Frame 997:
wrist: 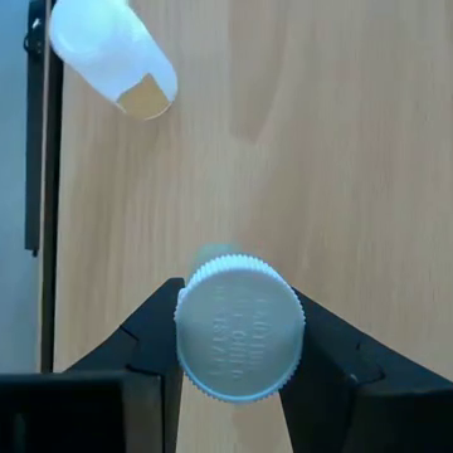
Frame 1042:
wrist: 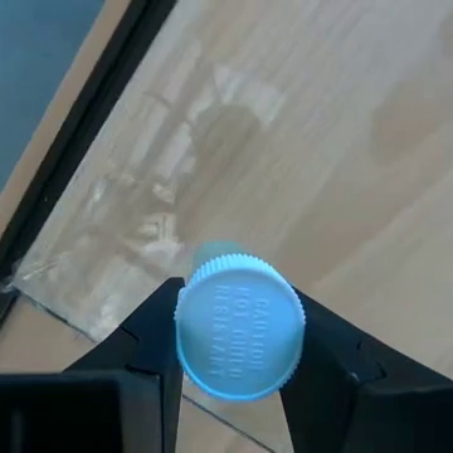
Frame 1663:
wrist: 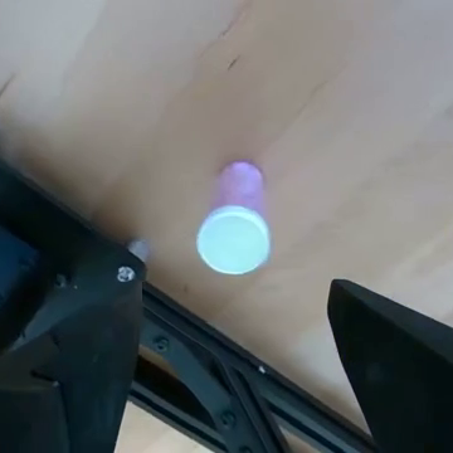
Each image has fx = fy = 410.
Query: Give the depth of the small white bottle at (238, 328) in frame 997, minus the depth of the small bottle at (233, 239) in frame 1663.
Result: -8.0 cm
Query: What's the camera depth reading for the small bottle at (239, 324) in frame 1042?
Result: around 7.7 cm
